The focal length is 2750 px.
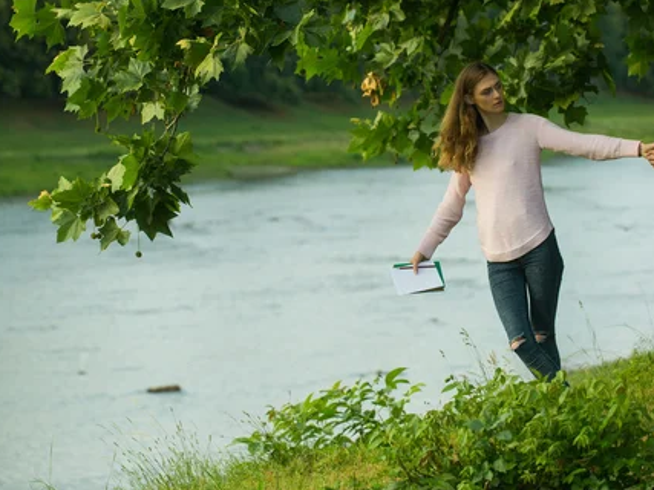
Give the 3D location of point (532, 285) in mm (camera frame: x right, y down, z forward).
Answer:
(940, 186, 12588)

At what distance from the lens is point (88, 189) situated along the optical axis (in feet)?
41.9

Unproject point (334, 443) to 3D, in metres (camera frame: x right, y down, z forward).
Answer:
(0.04, 1.09, 15.10)

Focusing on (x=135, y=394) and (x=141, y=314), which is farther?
(x=141, y=314)

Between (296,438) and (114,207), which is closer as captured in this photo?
(114,207)

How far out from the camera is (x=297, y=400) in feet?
90.5

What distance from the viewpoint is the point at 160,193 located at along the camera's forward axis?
42.1 feet

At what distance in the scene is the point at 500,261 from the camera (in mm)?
12606

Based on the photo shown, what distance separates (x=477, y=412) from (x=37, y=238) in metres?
52.9

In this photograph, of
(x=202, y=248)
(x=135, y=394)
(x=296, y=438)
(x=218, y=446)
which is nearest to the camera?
(x=296, y=438)

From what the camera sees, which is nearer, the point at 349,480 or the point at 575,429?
the point at 575,429

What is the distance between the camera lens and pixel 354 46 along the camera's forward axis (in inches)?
721

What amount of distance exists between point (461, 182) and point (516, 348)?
0.98 meters

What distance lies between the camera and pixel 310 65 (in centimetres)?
1822

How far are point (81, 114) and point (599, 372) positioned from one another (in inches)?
321

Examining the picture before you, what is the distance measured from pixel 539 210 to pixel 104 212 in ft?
6.59

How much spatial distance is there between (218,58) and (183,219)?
57.8 m

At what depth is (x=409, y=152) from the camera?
61.1 ft

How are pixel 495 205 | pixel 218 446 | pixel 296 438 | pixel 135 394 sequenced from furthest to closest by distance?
1. pixel 135 394
2. pixel 218 446
3. pixel 296 438
4. pixel 495 205

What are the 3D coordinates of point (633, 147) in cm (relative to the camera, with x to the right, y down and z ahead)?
(140, -44, 1251)

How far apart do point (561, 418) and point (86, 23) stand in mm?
3575

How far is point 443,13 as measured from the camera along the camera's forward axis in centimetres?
1901

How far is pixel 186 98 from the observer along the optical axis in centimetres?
1305
